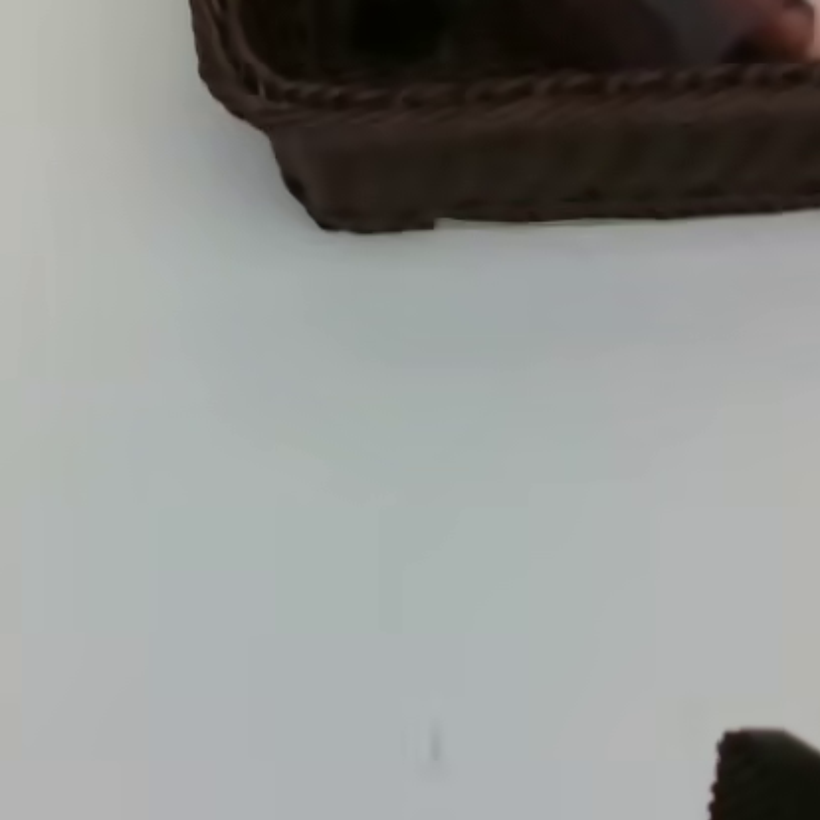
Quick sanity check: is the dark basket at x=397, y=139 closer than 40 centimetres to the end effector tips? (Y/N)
Y

